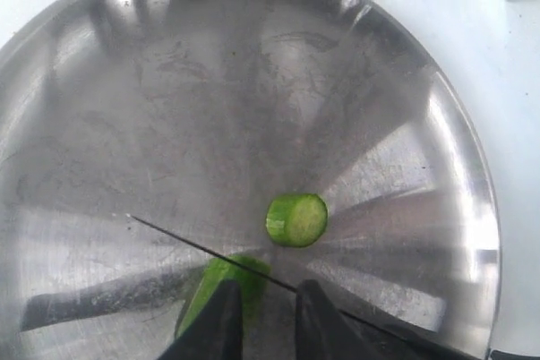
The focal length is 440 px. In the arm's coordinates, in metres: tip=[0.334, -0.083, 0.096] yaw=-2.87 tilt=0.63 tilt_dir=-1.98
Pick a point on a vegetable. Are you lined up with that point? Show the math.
Vegetable: pixel (296, 219)
Where the gripper would land if lowered vertically: (208, 292)
Error right in the picture ≈ 0.033 m
Error up in the picture ≈ 0.029 m
Picture right, in the arm's axes = (cos(yaw), sin(yaw)) = (cos(-2.87), sin(-2.87)) = (-0.963, -0.268)
Picture up, in the arm's axes = (-sin(yaw), cos(yaw)) = (0.268, -0.963)
Move = error right × picture right + error up × picture up = 0.033 × (-0.963, -0.268) + 0.029 × (0.268, -0.963) = (-0.024, -0.037) m
Goal = tip + move = (0.334, -0.083) + (-0.024, -0.037) = (0.310, -0.120) m
Length of the move = √((-0.024)² + (-0.037)²) = 0.044 m
Lined up (within 0.02 m)? 0.044 ≥ 0.02, so no
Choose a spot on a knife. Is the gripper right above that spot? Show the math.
Knife: pixel (203, 248)
Where the gripper would land if lowered vertically: (208, 292)
Error right in the picture ≈ -0.002 m
Error up in the picture ≈ 0.017 m
Picture right, in the arm's axes = (cos(yaw), sin(yaw)) = (cos(-2.87), sin(-2.87)) = (-0.963, -0.268)
Picture up, in the arm's axes = (-sin(yaw), cos(yaw)) = (0.268, -0.963)
Move = error right × picture right + error up × picture up = -0.002 × (-0.963, -0.268) + 0.017 × (0.268, -0.963) = (0.006, -0.016) m
Goal = tip + move = (0.334, -0.083) + (0.006, -0.016) = (0.340, -0.099) m
Length of the move = √(0.006² + (-0.016)²) = 0.017 m
Lined up (within 0.02 m)? 0.017 < 0.02, so yes
